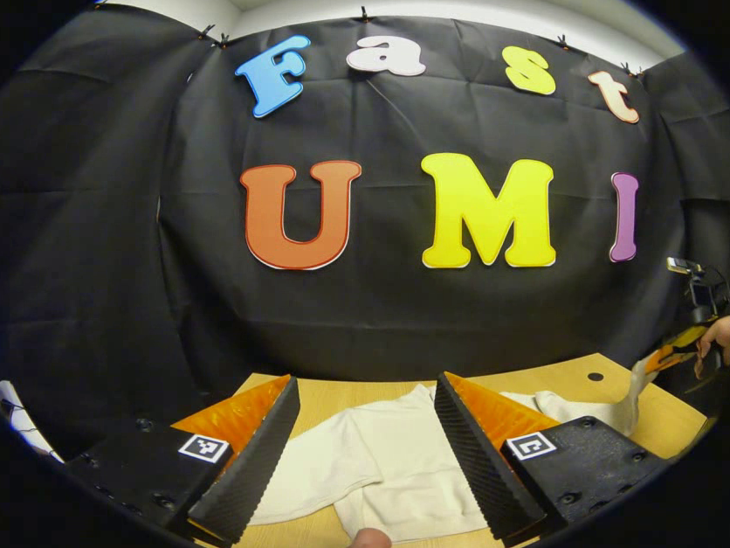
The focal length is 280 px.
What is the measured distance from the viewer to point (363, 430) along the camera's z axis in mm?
472

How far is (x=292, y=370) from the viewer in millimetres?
703

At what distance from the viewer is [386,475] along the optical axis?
335mm

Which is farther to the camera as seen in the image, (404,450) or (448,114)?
(448,114)

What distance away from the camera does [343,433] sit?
458 millimetres

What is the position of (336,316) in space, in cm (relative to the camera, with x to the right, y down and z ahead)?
(-6.8, 11.6, 65.8)

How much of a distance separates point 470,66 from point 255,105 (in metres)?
0.642

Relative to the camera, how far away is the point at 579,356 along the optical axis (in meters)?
0.624

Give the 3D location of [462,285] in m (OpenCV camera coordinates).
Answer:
(0.223, 0.031, 0.612)

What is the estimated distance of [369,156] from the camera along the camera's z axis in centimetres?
61.3

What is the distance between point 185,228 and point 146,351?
407mm

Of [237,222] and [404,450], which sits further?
[237,222]

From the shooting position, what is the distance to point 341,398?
0.608 meters

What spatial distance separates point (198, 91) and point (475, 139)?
84.9 cm

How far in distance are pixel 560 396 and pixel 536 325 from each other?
0.228 metres

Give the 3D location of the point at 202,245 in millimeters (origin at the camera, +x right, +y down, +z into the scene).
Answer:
(-421, -81, 631)

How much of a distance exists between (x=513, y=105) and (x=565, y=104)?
0.710 ft

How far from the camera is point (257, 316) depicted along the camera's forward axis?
67.0 centimetres

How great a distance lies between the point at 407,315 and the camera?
64.3 cm

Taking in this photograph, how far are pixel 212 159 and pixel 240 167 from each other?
0.298 ft

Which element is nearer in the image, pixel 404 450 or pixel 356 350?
pixel 404 450
